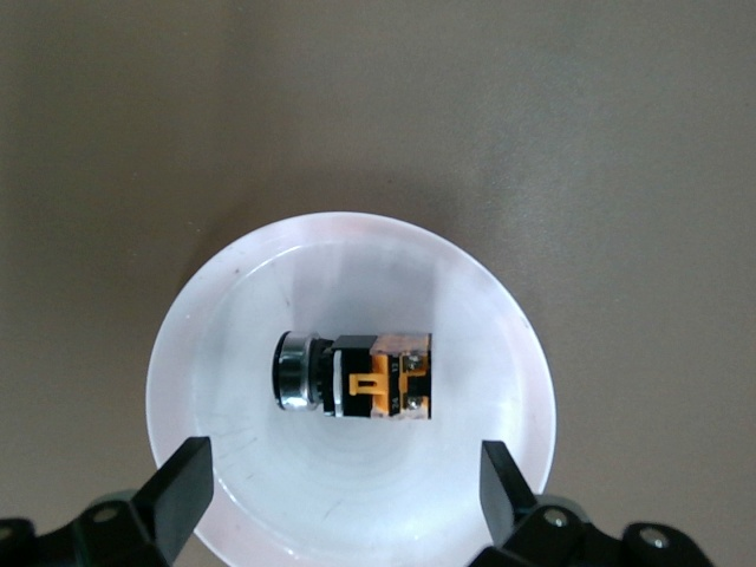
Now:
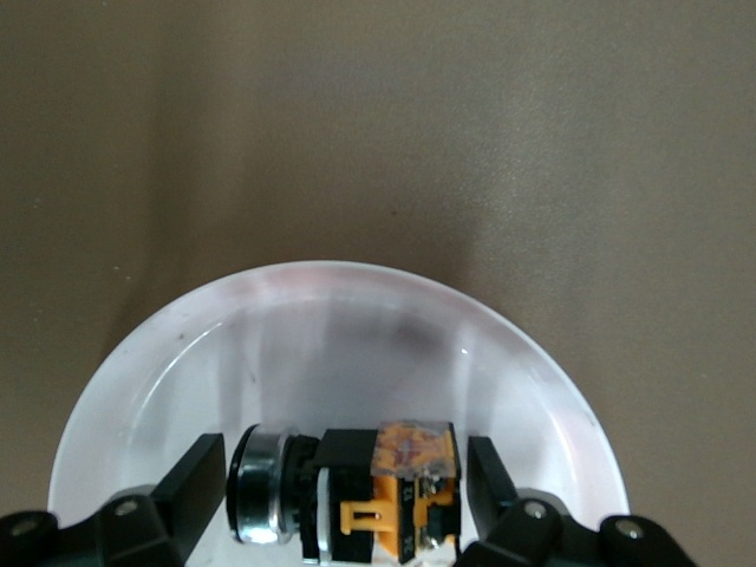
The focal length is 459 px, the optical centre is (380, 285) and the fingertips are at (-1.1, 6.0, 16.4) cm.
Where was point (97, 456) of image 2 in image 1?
[177, 358]
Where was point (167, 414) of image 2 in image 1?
[225, 328]
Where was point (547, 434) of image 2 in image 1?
[498, 340]
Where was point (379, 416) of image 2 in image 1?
[379, 329]
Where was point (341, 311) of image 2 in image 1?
[352, 251]
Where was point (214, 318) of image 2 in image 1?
[260, 257]
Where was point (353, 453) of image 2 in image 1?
[358, 343]
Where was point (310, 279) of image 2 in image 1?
[329, 228]
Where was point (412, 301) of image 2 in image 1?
[404, 244]
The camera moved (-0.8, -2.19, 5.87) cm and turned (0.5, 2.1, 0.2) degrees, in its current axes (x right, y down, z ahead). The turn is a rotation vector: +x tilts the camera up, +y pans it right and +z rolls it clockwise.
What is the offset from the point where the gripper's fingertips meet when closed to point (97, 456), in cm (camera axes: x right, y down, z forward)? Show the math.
In image 1: (177, 358)
Lens distortion: small
Without the rotation = (177, 358) rotated by (-0.5, -2.1, -0.2) degrees = (157, 364)
Shift in y = 364 - 456 = -92 px
Pixels from centre = 364 - 285 = 79 px
Depth = (focal length * move down - pixels from centre * move ahead) / shift = (459 * (-2.19) - 79 * 5.87) / (-92) = (-1005.21 - 463.73) / (-92) = -1468.94 / (-92) = 16.0 cm
Right of the camera ~ -10.0 cm
Down from the camera ~ 6.1 cm
Offset = (right, down, depth) - fingertips = (-10.0, 6.1, 16.0) - (-1.1, 6.0, 16.4) = (-8.9, 0.1, -0.4) cm
Would closing now pinch that exact spot? no
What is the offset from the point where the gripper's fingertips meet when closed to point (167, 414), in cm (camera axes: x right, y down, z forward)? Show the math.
In image 1: (225, 328)
Lens distortion: small
Without the rotation = (225, 328) rotated by (-0.5, -2.1, -0.2) degrees = (206, 333)
Shift in y = 333 - 414 = -81 px
Pixels from centre = 333 - 285 = 48 px
Depth = (focal length * move down - pixels from centre * move ahead) / shift = (459 * (-2.19) - 48 * 5.87) / (-81) = (-1005.21 - 281.76) / (-81) = -1286.97 / (-81) = 15.9 cm
Right of the camera = (x - centre x) * depth / focal length = (167 - 380) * 15.9 / 459 = -7.4 cm
Down from the camera = (y - centre y) * depth / focal length = (414 - 285) * 15.9 / 459 = 4.5 cm
Offset = (right, down, depth) - fingertips = (-7.4, 4.5, 15.9) - (-1.1, 6.0, 16.4) = (-6.3, -1.5, -0.5) cm
Would closing now pinch that exact spot? no
